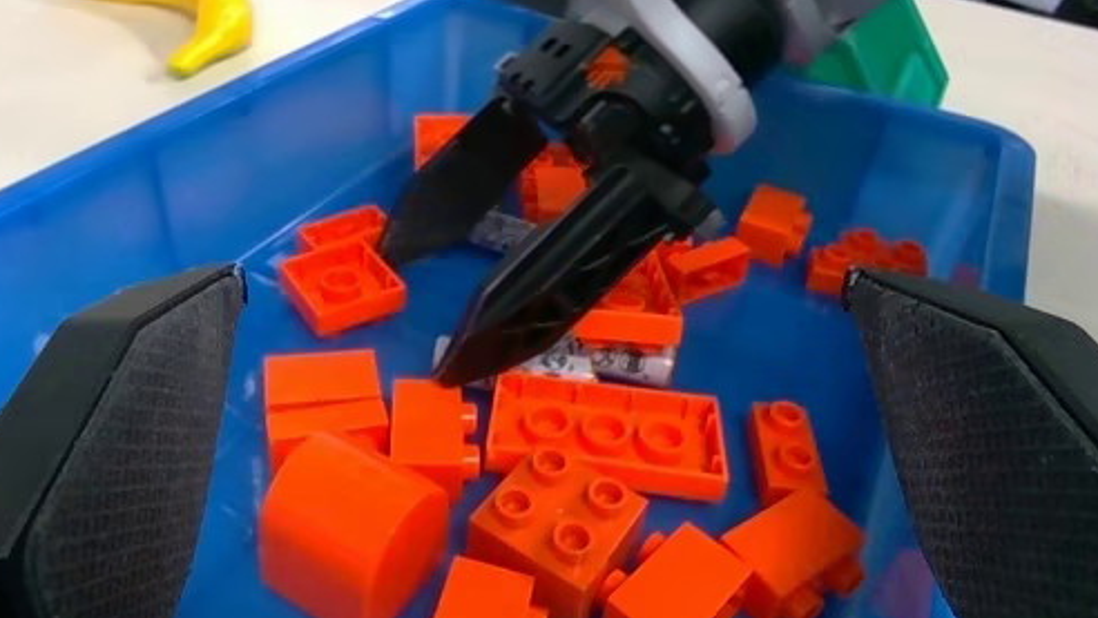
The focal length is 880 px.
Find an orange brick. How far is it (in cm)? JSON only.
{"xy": [559, 523], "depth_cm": 19.4}
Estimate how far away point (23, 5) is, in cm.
50.7
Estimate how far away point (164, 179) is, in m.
0.259
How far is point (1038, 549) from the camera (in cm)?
6.7
